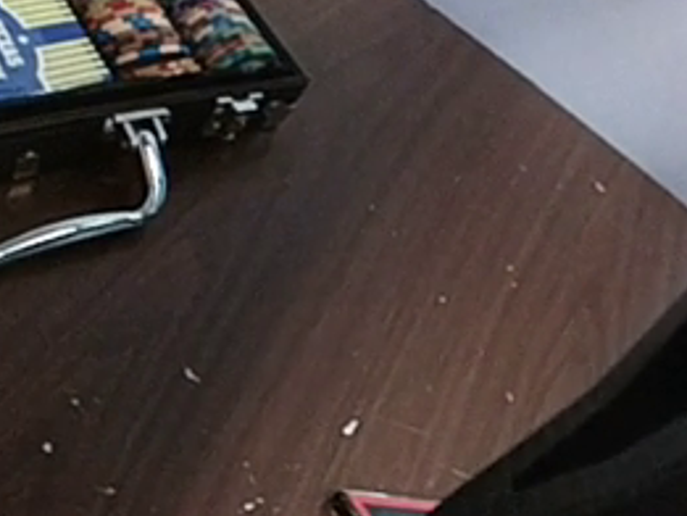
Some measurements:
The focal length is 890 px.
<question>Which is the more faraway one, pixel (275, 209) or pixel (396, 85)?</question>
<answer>Pixel (396, 85).</answer>
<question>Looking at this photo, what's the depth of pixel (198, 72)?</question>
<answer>15.4 inches.</answer>
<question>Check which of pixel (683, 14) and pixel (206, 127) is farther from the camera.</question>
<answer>Pixel (683, 14).</answer>
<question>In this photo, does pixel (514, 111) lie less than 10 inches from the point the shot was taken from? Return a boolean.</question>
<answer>False</answer>
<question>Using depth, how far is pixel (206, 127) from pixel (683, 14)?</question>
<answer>15.1 inches.</answer>
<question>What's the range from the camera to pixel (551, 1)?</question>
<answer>25.1 inches.</answer>
